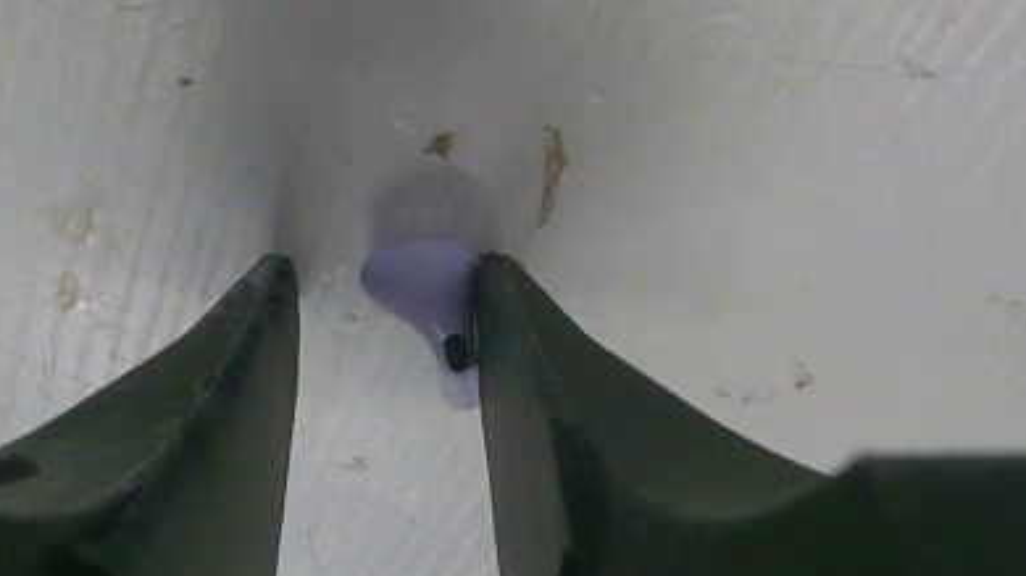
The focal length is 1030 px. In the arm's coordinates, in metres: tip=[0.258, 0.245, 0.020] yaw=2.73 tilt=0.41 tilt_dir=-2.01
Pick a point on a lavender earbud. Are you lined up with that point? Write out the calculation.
Lavender earbud: pixel (422, 282)
Going straight down, the gripper lands at: (388, 268)
Offset right in the picture ~ 0.004 m
Offset up in the picture ~ -0.002 m
Picture right, in the arm's axes = (cos(yaw), sin(yaw)) = (cos(2.73), sin(2.73)) = (-0.916, 0.400)
Picture up, in the arm's axes = (-sin(yaw), cos(yaw)) = (-0.400, -0.916)
Move = offset right * picture right + offset up * picture up = 0.004 * (-0.916, 0.400) + (-0.002) * (-0.400, -0.916) = (-0.003, 0.003) m
Goal = tip + move = (0.258, 0.245) + (-0.003, 0.003) = (0.255, 0.248) m
Length of the move = sqrt((-0.003)**2 + 0.003**2) = 0.004 m
Lined up (within 0.02 m)? 0.004 < 0.02, so yes
